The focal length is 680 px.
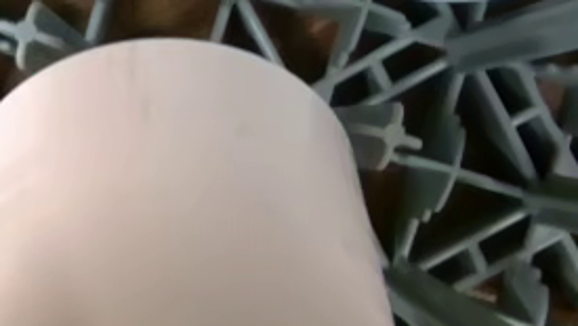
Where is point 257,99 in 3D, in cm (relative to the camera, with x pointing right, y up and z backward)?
(-0.5, 0.9, -9.7)

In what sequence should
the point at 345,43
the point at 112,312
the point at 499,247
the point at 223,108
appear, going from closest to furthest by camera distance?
the point at 112,312, the point at 223,108, the point at 345,43, the point at 499,247

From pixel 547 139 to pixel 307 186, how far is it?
15.2 centimetres

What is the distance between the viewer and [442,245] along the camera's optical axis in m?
0.22

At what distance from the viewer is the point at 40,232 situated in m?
0.08

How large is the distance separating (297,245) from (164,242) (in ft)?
0.06

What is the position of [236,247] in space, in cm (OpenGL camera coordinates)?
(-0.6, -1.0, -8.0)

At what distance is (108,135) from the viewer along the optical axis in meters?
0.09

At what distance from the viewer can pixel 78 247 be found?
0.08m

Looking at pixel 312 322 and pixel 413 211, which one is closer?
pixel 312 322

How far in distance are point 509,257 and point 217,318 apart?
0.552ft

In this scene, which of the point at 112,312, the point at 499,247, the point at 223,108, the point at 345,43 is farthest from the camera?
the point at 499,247

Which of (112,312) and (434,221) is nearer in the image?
(112,312)

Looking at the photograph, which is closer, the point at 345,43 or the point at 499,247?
the point at 345,43

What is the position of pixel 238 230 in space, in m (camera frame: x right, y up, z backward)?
(-0.006, -0.008, -0.082)

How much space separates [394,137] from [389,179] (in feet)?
0.28

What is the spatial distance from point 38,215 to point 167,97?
0.02m

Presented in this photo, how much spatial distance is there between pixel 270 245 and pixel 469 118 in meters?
0.16

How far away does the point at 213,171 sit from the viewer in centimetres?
8.6

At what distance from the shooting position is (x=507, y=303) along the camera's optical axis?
223 mm

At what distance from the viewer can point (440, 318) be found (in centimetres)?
16.9

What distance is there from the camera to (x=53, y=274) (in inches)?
2.98

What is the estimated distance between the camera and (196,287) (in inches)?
2.98
